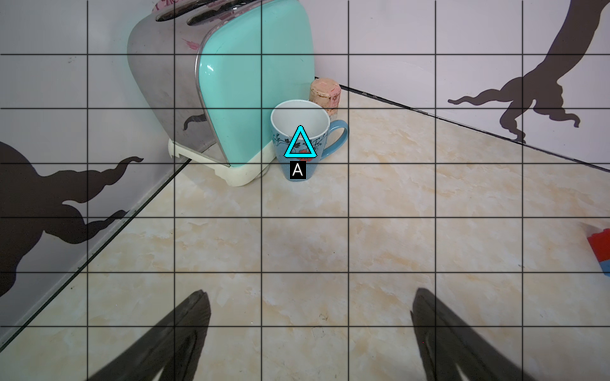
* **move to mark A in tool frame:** left by 0in / up by 0in / forward by 8in
